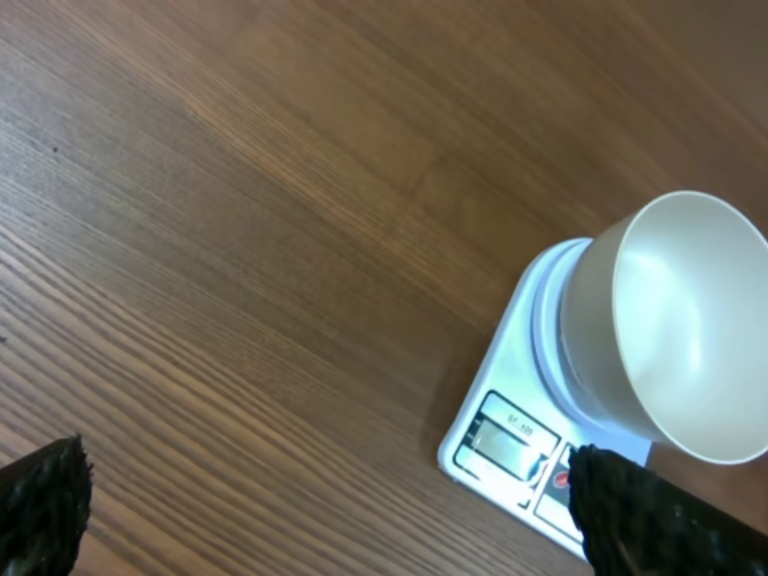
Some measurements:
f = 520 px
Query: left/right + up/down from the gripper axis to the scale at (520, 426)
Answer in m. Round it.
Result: 0.12 to the right, 0.16 down
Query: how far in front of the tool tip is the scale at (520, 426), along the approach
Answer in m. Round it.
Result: 0.20
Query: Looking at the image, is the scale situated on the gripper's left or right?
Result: right
